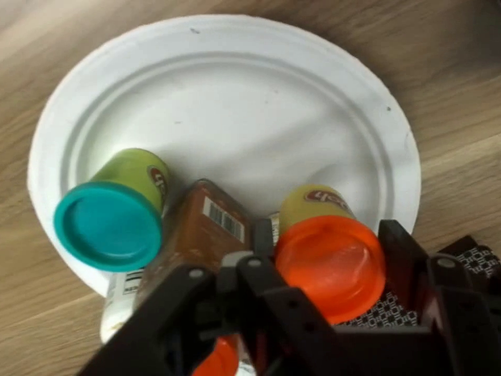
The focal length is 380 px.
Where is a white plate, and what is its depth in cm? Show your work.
Pixel: (226, 92)
Opposite edges: (28, 179), (396, 102)
Span in the image = √((396 − 28)² + (179 − 102)²) = 376 px
True span ≈ 19.7 cm
Depth = focal length × true span / span in the image = 380 × 19.7 / 376 = 19.9 cm
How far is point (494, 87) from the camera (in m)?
0.20
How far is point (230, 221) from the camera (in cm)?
21.5
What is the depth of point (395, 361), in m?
0.09
